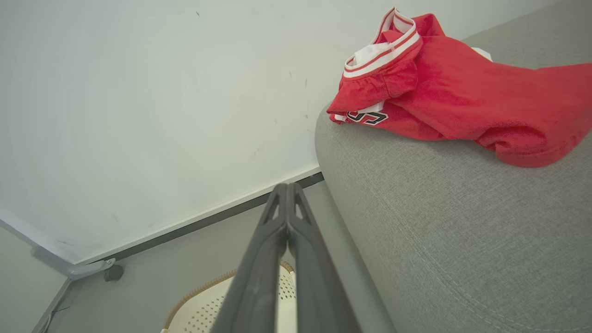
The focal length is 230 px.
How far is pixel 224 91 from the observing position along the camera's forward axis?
0.601 m

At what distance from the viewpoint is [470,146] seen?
0.230 metres

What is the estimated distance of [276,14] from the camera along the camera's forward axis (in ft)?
1.701

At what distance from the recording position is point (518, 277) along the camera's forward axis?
151 mm

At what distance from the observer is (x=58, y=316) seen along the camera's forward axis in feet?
2.544

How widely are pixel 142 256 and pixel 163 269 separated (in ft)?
0.530

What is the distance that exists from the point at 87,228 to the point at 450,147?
3.607ft

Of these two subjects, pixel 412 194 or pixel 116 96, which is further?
pixel 116 96

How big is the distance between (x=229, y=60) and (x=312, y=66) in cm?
21.4

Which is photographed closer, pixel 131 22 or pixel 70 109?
pixel 131 22

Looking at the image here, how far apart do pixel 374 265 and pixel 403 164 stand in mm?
134

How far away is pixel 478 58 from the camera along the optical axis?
0.251 metres

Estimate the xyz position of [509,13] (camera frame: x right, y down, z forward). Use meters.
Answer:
(0.578, -0.460, 0.558)

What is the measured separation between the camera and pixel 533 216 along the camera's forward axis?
16.4 cm

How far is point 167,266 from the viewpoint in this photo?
79.1cm

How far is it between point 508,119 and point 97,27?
769mm

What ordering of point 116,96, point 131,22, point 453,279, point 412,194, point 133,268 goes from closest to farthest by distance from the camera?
point 453,279 < point 412,194 < point 131,22 < point 116,96 < point 133,268

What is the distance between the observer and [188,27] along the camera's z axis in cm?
51.3

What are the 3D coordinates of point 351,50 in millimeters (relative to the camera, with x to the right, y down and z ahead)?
(147, -351, 581)

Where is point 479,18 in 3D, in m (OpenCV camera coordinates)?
(0.489, -0.440, 0.561)

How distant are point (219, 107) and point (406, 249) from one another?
1.911ft

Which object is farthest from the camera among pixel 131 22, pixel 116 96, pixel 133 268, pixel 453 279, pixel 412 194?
pixel 133 268

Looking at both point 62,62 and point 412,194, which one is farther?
point 62,62
